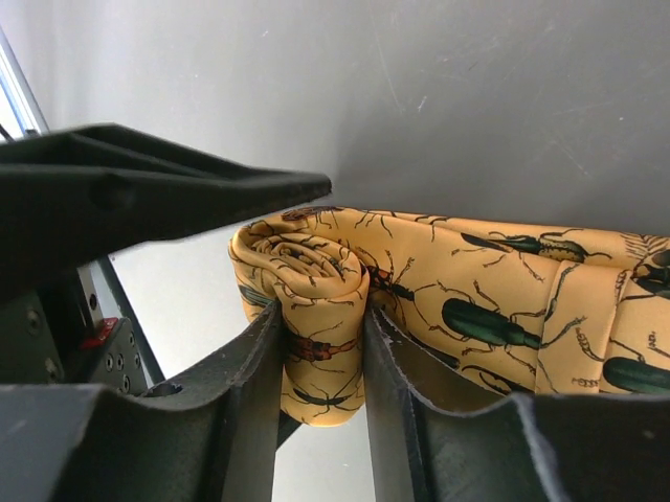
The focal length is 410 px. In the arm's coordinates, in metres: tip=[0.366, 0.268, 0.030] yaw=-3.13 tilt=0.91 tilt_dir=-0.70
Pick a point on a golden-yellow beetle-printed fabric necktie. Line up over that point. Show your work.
Golden-yellow beetle-printed fabric necktie: pixel (527, 307)
Spot straight below the gripper: (356, 295)
Error right in the picture ≈ 0.069 m
Error up in the picture ≈ 0.025 m (as if seen from straight overhead; perspective puts the point's pixel below the landing spot)
Picture right, in the arm's axes = (cos(yaw), sin(yaw)) = (cos(-3.13), sin(-3.13)) = (-1.000, -0.012)
Picture up, in the arm's axes = (-sin(yaw), cos(yaw)) = (0.012, -1.000)
Move = error right × picture right + error up × picture up = 0.069 × (-1.000, -0.012) + 0.025 × (0.012, -1.000) = (-0.069, -0.026) m
New position = tip + move = (0.366, 0.268) + (-0.069, -0.026) = (0.297, 0.242) m
Length of the move = √((-0.069)² + (-0.026)²) = 0.074 m
Lined up to begin with (within 0.02 m)? 0.074 ≥ 0.02, so no
